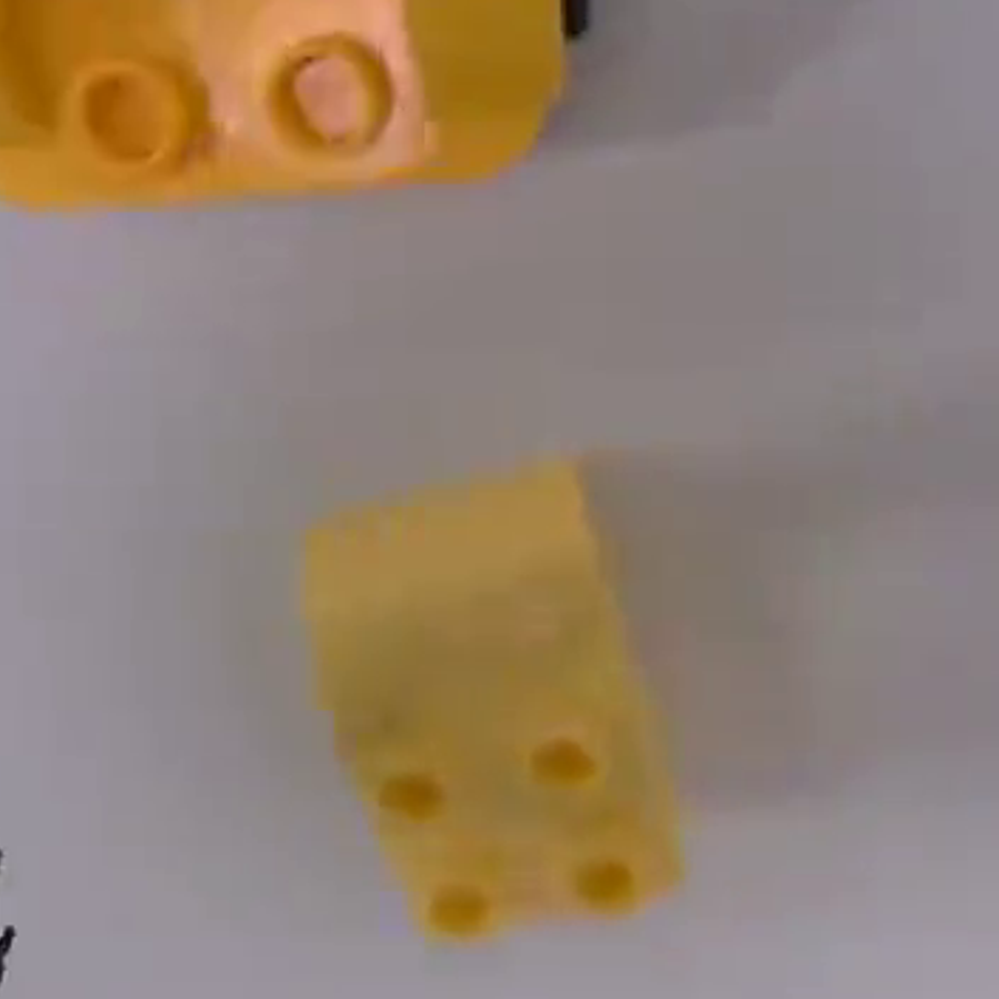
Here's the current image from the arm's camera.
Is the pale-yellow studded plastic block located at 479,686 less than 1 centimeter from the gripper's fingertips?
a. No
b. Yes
a.
